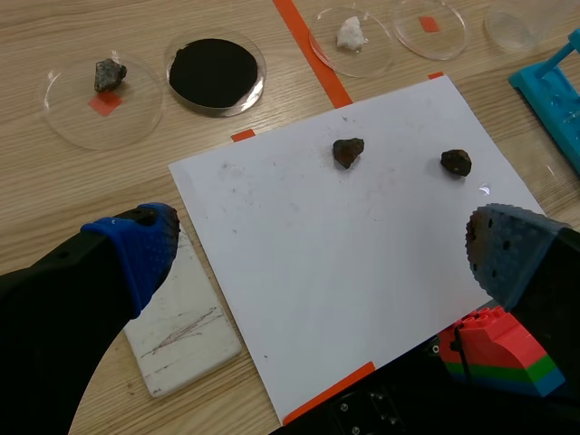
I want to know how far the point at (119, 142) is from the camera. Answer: roughly 28.4 centimetres
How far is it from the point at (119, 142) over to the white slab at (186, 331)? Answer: roughly 16.0 centimetres
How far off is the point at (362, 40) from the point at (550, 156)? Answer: roughly 22.8 centimetres
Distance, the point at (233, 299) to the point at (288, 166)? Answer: roughly 12.1 centimetres
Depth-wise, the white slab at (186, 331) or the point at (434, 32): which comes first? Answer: the white slab at (186, 331)
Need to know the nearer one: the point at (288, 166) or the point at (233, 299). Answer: the point at (233, 299)
